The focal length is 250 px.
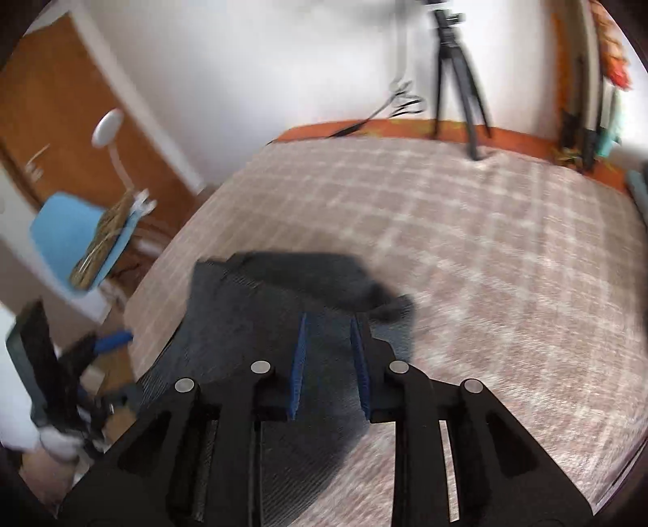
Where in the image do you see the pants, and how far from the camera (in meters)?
[251, 324], 0.184 meters

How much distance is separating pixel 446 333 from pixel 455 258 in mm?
69

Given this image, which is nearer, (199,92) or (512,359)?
(512,359)

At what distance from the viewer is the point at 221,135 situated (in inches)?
33.58

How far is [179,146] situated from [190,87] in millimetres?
607

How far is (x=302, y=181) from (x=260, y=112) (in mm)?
419

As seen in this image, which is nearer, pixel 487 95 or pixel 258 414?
pixel 258 414

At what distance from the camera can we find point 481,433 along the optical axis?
43 mm

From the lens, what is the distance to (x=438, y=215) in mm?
232

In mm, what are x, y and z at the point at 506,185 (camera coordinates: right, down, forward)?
(204, -81, 216)

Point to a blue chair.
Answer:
[77,239]

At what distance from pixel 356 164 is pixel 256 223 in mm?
169

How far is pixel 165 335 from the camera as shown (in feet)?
0.925

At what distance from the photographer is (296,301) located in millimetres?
184

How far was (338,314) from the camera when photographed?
0.168 metres

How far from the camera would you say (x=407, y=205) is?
0.256m

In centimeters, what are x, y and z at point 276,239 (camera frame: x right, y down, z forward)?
(-6.1, -2.2, 30.7)

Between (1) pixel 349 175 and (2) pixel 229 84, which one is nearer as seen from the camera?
(1) pixel 349 175

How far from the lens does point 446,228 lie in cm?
21.9
